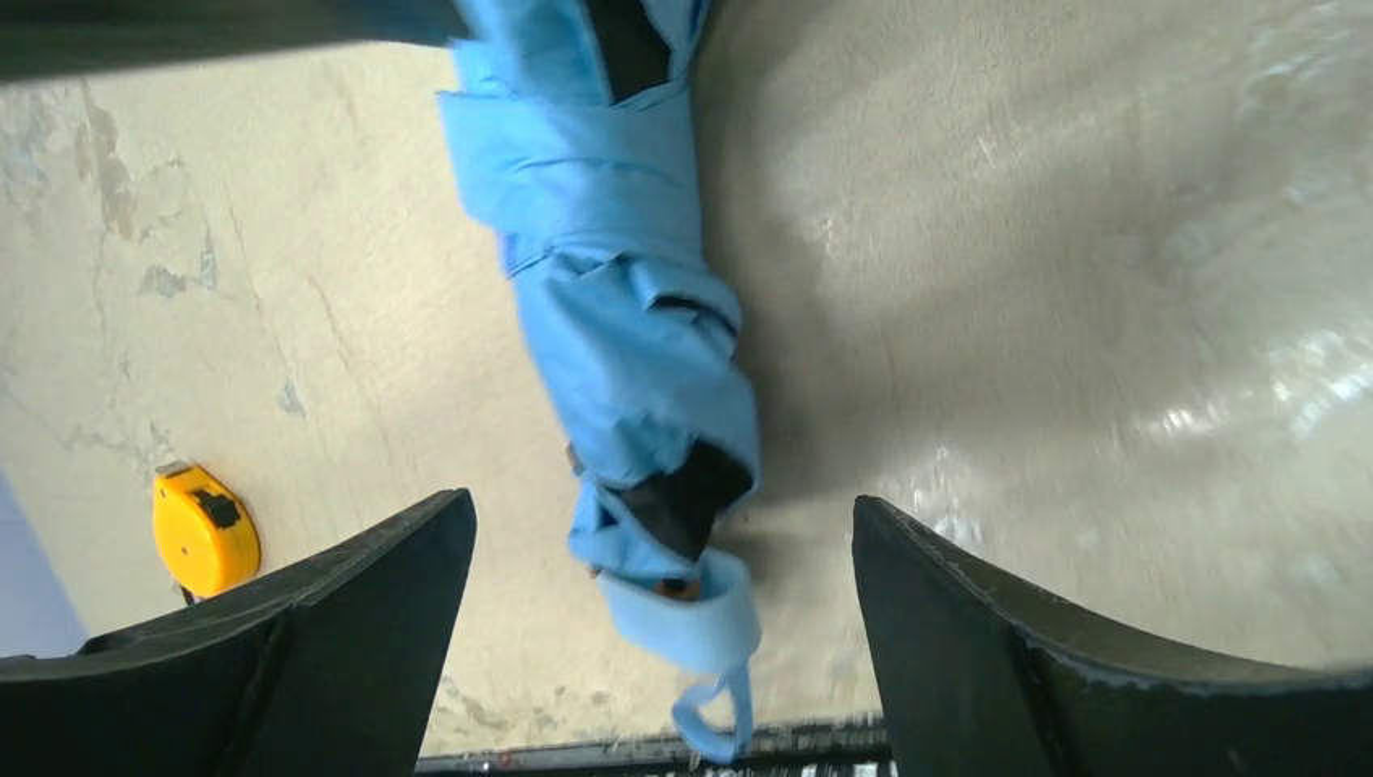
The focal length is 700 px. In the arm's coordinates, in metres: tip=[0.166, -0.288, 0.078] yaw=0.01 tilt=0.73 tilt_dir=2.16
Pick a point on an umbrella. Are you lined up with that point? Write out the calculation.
Umbrella: at (624, 324)
Going straight down, the gripper lands at: (707, 471)
Gap right in the picture ≈ -0.015 m
Gap up in the picture ≈ 0.037 m
Picture right, in the arm's axes = (cos(yaw), sin(yaw)) = (cos(0.01), sin(0.01)) = (1.000, 0.010)
Picture up, in the arm's axes = (-sin(yaw), cos(yaw)) = (-0.010, 1.000)
Move = gap right × picture right + gap up × picture up = -0.015 × (1.000, 0.010) + 0.037 × (-0.010, 1.000) = (-0.015, 0.037) m
Target = tip + move = (0.166, -0.288) + (-0.015, 0.037) = (0.151, -0.251) m
Distance to move = √((-0.015)² + 0.037²) = 0.040 m
Lined up (within 0.02 m)? 0.040 ≥ 0.02, so no
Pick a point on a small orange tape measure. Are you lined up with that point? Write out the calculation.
Small orange tape measure: at (203, 530)
Going straight down, the gripper lands at: (707, 471)
Gap right in the picture ≈ -0.282 m
Gap up in the picture ≈ -0.089 m
Picture right, in the arm's axes = (cos(yaw), sin(yaw)) = (cos(0.01), sin(0.01)) = (1.000, 0.010)
Picture up, in the arm's axes = (-sin(yaw), cos(yaw)) = (-0.010, 1.000)
Move = gap right × picture right + gap up × picture up = -0.282 × (1.000, 0.010) + (-0.089) × (-0.010, 1.000) = (-0.281, -0.092) m
Target = tip + move = (0.166, -0.288) + (-0.281, -0.092) = (-0.115, -0.380) m
Distance to move = √((-0.281)² + (-0.092)²) = 0.296 m
Lined up (within 0.02 m)? 0.296 ≥ 0.02, so no
